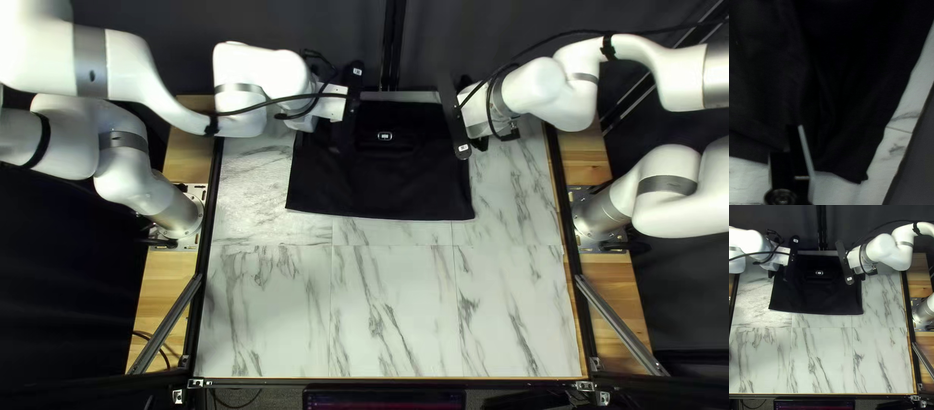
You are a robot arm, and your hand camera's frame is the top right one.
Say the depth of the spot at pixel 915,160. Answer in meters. Looks like 0.435 meters.
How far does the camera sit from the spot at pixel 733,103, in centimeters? About 26.4 centimeters from the camera.
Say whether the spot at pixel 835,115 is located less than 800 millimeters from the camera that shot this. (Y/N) Y
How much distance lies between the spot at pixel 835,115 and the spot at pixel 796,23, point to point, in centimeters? Close to 9.9 centimeters.
